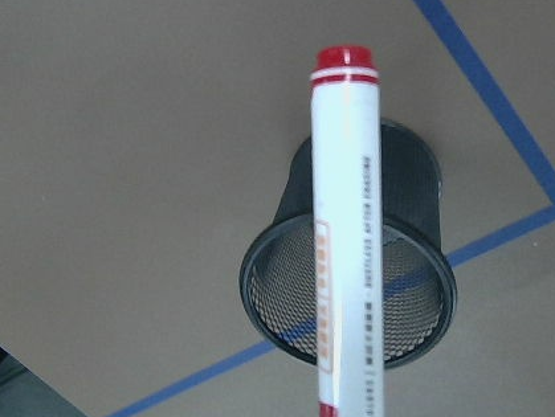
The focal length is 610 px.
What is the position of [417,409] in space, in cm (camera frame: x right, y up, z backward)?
(10.3, -14.8, -44.6)

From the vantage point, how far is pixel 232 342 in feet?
1.462

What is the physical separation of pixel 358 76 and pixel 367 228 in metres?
0.029

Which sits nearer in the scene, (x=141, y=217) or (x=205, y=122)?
(x=205, y=122)

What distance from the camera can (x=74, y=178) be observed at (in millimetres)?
390

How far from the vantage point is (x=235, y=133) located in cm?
34.7

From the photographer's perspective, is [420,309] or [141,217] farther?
[141,217]

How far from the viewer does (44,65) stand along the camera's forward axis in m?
0.349

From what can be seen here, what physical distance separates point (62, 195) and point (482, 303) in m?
0.275

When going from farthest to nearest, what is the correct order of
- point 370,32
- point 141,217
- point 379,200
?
point 141,217 → point 370,32 → point 379,200

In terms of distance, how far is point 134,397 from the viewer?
0.506 meters

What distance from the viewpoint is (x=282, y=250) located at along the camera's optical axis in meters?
0.286

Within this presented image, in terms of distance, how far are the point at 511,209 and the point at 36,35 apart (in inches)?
10.89

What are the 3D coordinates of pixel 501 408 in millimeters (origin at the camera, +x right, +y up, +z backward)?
(159, -142, -427)

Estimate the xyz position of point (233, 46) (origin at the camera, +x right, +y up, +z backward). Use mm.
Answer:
(-22, 83, -318)

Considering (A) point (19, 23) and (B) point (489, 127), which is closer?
(B) point (489, 127)

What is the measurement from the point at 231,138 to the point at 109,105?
2.82 inches

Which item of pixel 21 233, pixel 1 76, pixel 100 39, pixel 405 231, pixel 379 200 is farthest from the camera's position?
pixel 21 233

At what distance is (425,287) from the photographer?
260 millimetres

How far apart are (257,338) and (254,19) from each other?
0.228 m

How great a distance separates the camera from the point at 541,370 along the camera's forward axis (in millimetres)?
399

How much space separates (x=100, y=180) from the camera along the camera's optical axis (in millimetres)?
387

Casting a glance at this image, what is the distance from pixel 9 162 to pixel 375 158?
332mm
